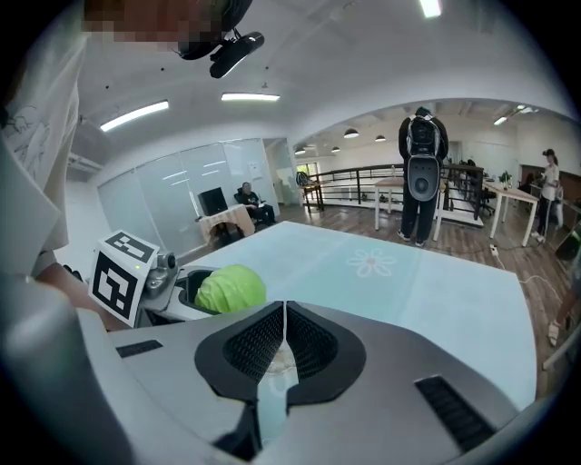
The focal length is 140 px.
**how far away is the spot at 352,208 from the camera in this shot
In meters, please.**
Close to 3.12 metres.

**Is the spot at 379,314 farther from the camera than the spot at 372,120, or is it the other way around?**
The spot at 372,120 is further away.

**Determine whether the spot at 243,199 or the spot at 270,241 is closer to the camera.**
The spot at 270,241, I think.

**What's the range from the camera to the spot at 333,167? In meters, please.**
Its depth is about 4.73 metres.

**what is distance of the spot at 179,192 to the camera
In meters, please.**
The camera is 2.56 metres from the spot at 179,192.

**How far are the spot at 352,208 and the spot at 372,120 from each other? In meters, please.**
The distance is about 2.51 metres.

